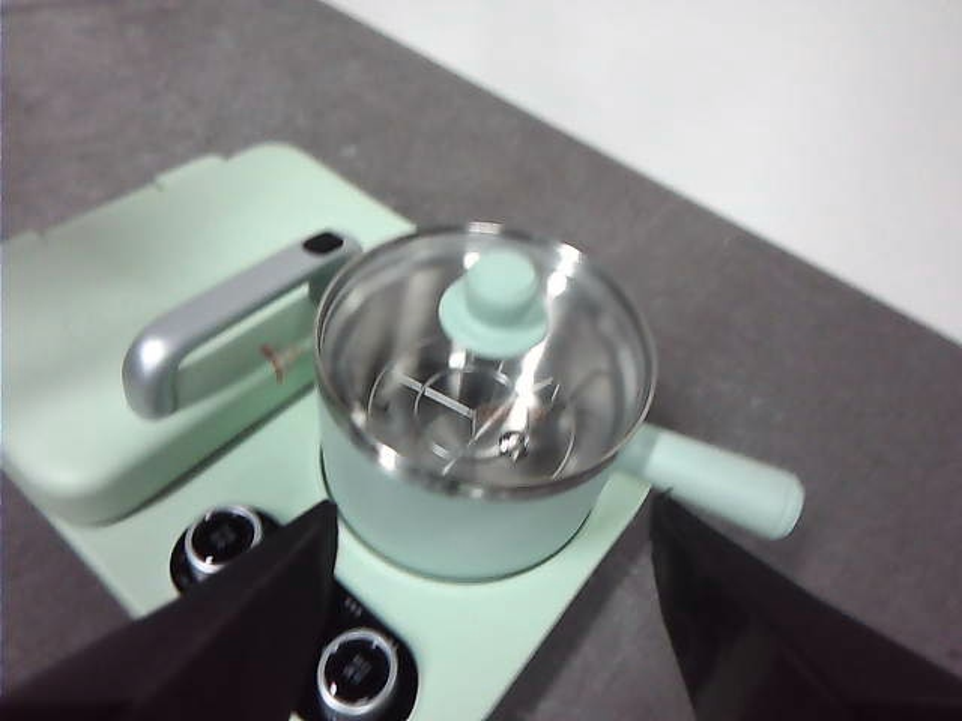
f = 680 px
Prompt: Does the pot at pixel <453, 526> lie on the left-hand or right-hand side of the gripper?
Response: left

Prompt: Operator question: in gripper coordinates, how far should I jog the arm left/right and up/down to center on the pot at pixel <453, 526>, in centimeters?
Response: 1.7 centimeters left, 9.8 centimeters down

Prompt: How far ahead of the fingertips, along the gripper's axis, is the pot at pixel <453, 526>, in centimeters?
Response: 13.7 centimeters

